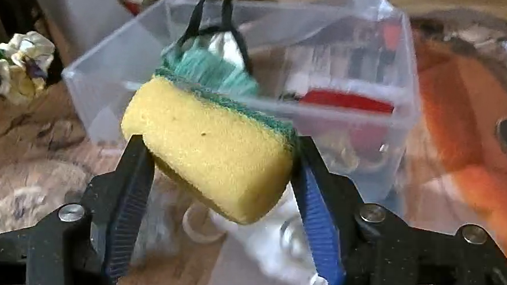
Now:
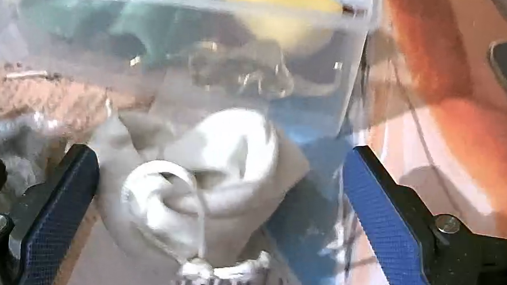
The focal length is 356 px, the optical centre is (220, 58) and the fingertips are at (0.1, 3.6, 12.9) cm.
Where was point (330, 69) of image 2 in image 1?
[378, 150]
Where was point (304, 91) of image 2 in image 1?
[363, 168]
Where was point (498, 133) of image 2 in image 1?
[503, 189]
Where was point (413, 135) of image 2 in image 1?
[439, 196]
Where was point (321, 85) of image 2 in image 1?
[373, 163]
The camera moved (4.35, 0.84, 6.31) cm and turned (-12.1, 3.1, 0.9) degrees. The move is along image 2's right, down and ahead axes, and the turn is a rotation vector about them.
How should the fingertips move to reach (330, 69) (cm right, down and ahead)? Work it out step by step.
Match in image 1: (378, 150)
Lens distortion: too large to triangulate
Depth by eye ≈ 13.8 cm
Right of the camera = (x − centre x) × depth ÷ focal length = (330 − 220) × 13.8 ÷ 356 = 4.3 cm
Down from the camera = (y − centre y) × depth ÷ focal length = (69 − 58) × 13.8 ÷ 356 = 0.4 cm
From the fingertips = (right, down, depth) − fingertips = (4.3, 0.4, 13.8) − (0.1, 3.6, 12.9) = (4.2, -3.2, 0.9) cm
Would closing now pinch that exact spot? no
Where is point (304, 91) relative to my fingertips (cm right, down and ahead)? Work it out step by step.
Match in image 1: (363, 168)
Lens distortion: too large to triangulate
Depth by eye ≈ 15.4 cm
Right of the camera = (x − centre x) × depth ÷ focal length = (304 − 220) × 15.4 ÷ 356 = 3.6 cm
Down from the camera = (y − centre y) × depth ÷ focal length = (91 − 58) × 15.4 ÷ 356 = 1.4 cm
From the fingertips = (right, down, depth) − fingertips = (3.6, 1.4, 15.4) − (0.1, 3.6, 12.9) = (3.5, -2.2, 2.5) cm
Would closing now pinch that exact spot? no
